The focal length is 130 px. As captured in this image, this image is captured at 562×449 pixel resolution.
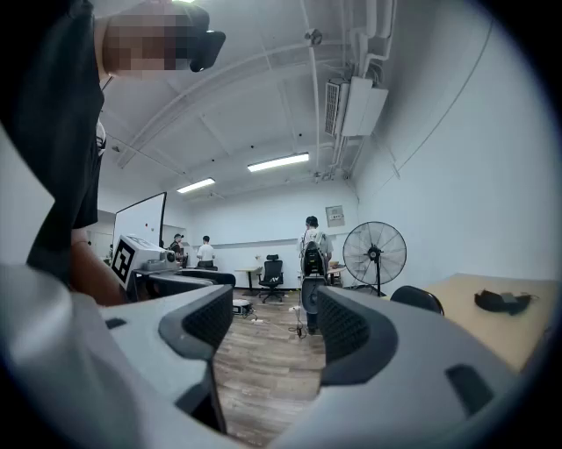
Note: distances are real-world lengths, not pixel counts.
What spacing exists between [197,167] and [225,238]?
230.5cm

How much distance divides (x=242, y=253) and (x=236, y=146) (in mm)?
2991

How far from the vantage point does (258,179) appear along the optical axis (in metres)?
3.770

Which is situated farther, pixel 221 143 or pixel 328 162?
pixel 328 162

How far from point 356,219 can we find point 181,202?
564.3cm

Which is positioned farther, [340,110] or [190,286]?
[340,110]

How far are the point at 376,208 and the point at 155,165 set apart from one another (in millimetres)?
5424

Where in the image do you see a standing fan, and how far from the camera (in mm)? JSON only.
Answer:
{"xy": [375, 253], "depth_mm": 1338}

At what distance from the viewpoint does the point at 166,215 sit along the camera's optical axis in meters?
3.549

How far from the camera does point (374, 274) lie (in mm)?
1373

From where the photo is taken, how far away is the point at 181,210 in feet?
13.615

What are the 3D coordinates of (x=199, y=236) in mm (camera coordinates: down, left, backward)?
(467, 2666, -4438)

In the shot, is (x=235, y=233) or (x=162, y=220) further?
(x=235, y=233)

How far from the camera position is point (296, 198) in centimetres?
377.4

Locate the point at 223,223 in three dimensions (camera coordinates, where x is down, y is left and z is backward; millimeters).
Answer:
(-9, 1660, -4247)

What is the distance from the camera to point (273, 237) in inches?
148.88

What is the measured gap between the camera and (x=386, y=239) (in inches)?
50.72

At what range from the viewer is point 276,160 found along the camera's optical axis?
7.657 ft
